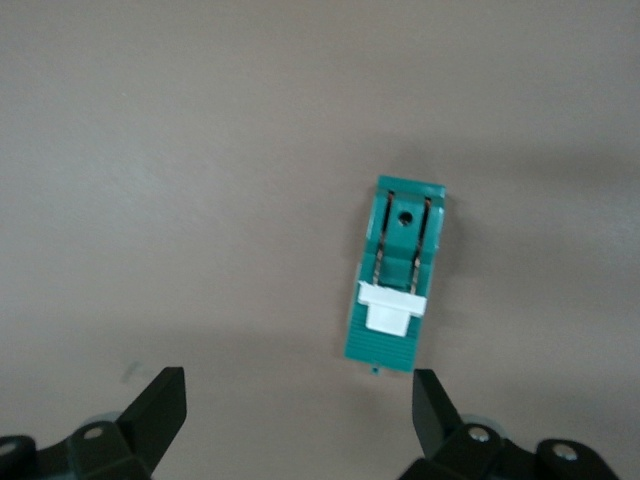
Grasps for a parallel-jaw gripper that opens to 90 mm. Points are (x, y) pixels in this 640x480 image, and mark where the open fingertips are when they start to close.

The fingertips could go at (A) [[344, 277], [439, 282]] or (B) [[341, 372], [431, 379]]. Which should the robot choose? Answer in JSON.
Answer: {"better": "A", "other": "slips"}

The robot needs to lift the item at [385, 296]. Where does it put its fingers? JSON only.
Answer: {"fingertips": [[343, 265], [443, 285]]}

